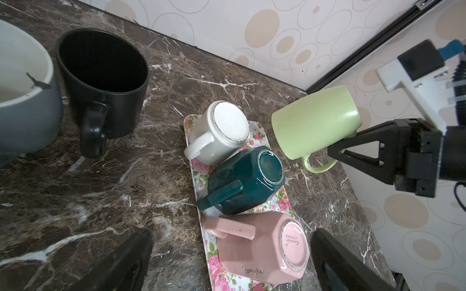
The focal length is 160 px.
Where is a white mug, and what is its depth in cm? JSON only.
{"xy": [219, 135], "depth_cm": 23.9}
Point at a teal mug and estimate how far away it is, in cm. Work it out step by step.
Position in the image: (245, 181)
Endpoints: (200, 210), (279, 159)
Apparent size = √((279 - 200)² + (210 - 159)²) = 94 px
True size ≈ 12.8 cm
Distance = focal length × true size / apparent size = 160 × 12.8 / 94 = 21.8 cm
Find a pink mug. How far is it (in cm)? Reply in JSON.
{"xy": [261, 240], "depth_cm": 18.6}
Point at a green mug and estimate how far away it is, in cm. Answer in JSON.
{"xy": [321, 118], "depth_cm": 22.1}
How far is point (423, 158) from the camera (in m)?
0.164
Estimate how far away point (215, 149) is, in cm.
25.3
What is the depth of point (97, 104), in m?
0.165
